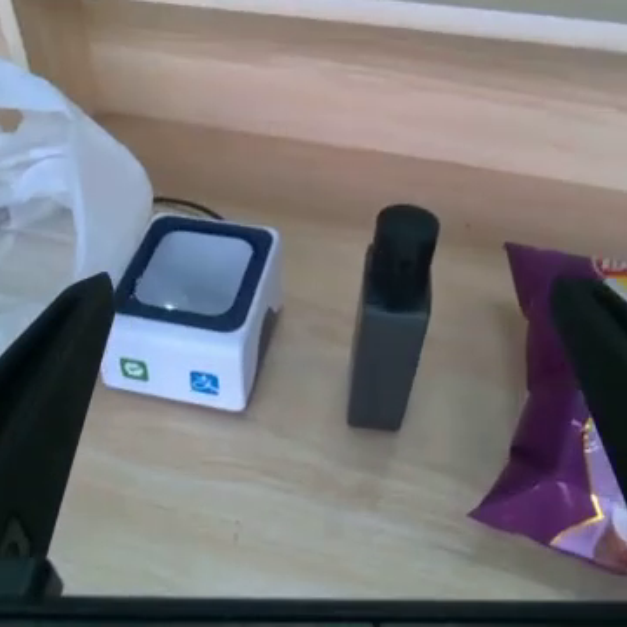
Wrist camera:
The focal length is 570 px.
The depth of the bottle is 0.310 m.
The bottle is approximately 0.035 m in width.
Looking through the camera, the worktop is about 0.331 m away.
